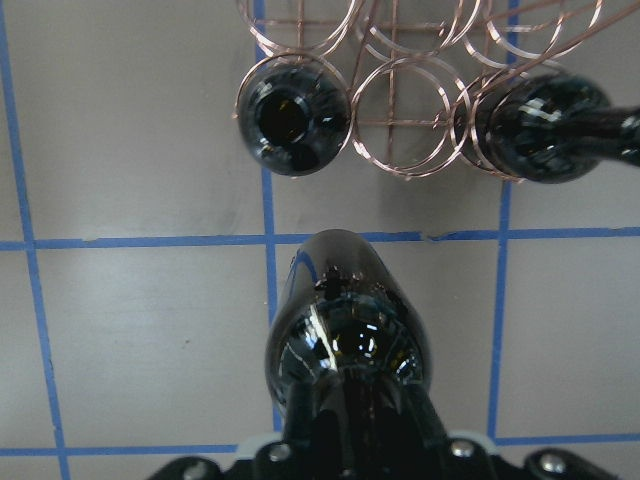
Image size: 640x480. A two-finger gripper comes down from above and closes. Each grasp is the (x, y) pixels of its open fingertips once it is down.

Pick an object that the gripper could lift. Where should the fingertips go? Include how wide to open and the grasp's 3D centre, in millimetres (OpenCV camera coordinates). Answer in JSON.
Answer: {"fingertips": [[364, 178], [383, 140]], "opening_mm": 41, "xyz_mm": [47, -76, 450]}

